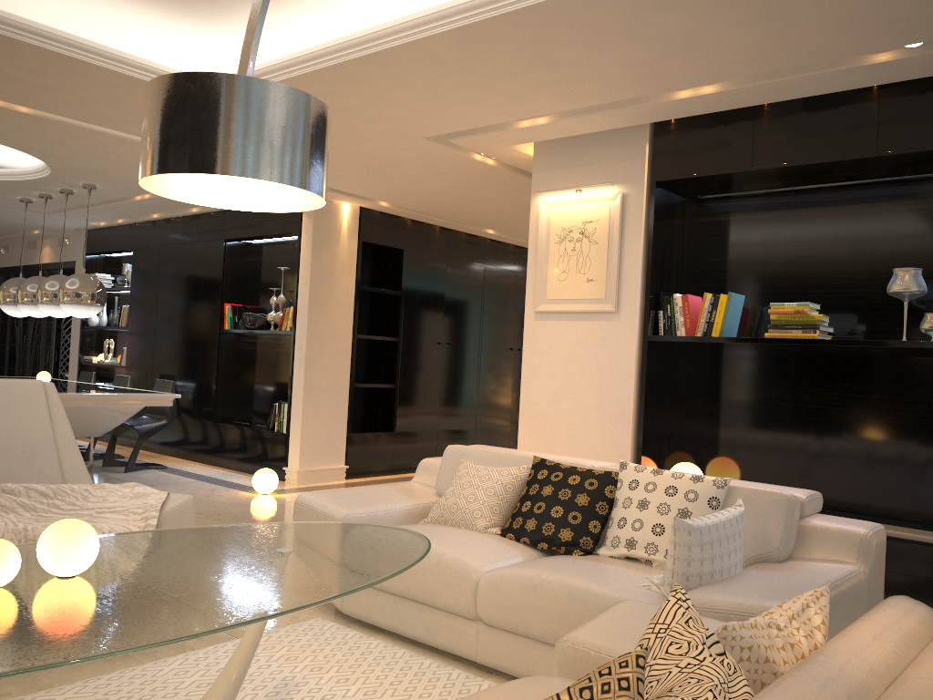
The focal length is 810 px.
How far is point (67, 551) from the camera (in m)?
1.98
